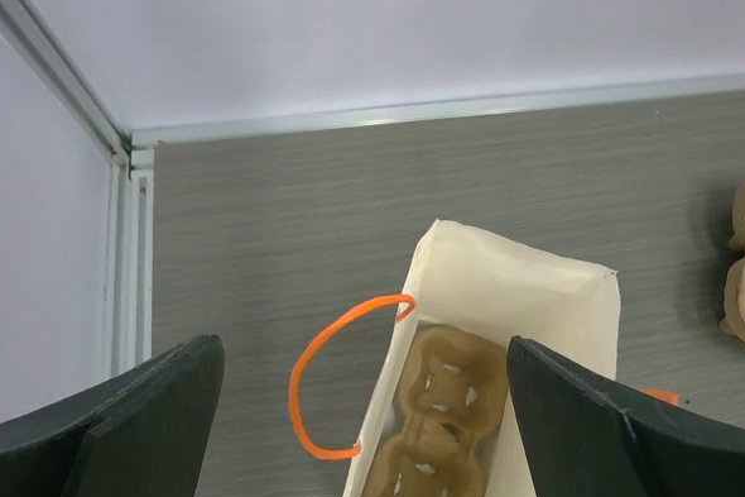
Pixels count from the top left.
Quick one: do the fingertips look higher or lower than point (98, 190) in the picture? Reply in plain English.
The fingertips are lower in the picture.

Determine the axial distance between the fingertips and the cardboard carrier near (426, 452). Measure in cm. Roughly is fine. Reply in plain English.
Projected onto the approach axis, the distance from the fingertips to the cardboard carrier near (426, 452) comes to 10 centimeters.

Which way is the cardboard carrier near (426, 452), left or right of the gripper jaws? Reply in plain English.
To reach the cardboard carrier near (426, 452), the hand has to go right.

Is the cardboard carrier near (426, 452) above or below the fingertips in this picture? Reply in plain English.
In the picture, the cardboard carrier near (426, 452) is below the fingertips.

